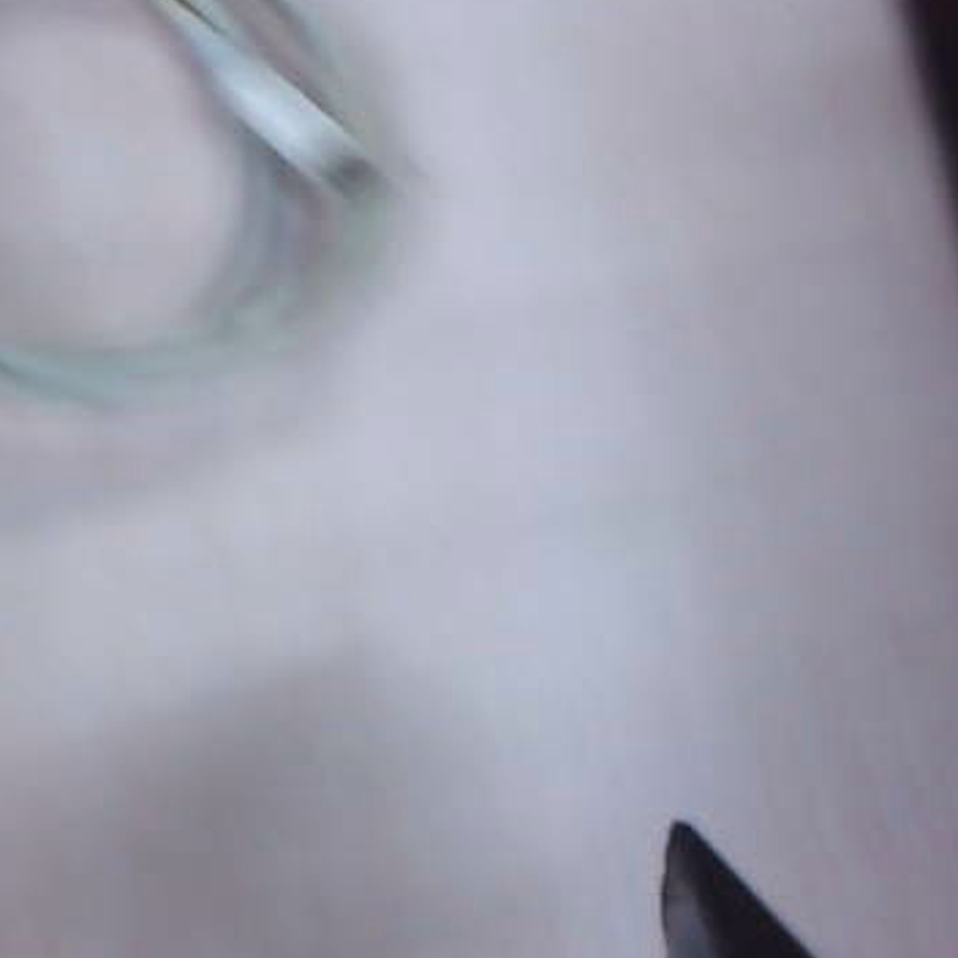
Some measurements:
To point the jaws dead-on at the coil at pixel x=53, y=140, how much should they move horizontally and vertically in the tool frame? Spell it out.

left four centimetres, then up two centimetres

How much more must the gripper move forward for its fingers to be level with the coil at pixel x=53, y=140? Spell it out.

ten centimetres

